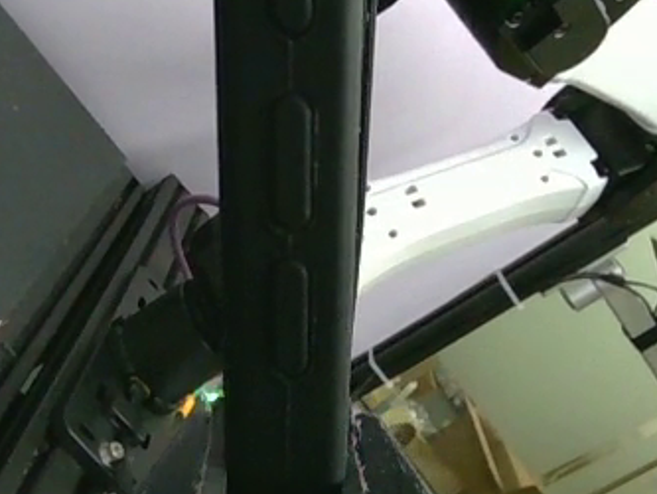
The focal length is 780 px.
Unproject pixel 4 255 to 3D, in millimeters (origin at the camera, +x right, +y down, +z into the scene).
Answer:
(-192, 5, 448)

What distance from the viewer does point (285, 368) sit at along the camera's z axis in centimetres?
7.6

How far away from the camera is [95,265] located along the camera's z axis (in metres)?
0.545

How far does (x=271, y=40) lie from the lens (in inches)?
2.55

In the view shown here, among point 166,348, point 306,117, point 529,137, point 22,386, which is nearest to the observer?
point 306,117

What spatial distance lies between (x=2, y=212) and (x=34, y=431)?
14.9cm

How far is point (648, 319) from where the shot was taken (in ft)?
2.719

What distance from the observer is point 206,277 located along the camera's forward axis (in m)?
0.457

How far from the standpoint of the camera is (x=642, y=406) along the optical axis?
3140 millimetres

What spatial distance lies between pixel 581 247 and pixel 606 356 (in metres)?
2.443

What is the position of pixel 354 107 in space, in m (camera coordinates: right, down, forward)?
(0.002, -0.012, 0.068)

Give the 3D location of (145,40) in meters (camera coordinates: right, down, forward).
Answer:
(-0.176, -0.197, 0.720)

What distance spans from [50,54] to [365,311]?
16.20 inches

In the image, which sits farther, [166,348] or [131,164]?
[131,164]

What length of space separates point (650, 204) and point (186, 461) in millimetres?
522

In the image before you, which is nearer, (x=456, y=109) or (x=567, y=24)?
(x=567, y=24)

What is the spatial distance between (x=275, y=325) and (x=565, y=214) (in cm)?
45.9

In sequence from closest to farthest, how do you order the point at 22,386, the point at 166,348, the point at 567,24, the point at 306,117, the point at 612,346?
the point at 306,117, the point at 567,24, the point at 22,386, the point at 166,348, the point at 612,346

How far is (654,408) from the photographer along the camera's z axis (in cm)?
314.4

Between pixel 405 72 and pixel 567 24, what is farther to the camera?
pixel 405 72

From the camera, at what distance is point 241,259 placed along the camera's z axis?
0.238 feet

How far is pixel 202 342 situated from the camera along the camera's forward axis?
0.465 m

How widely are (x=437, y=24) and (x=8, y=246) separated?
1.432ft
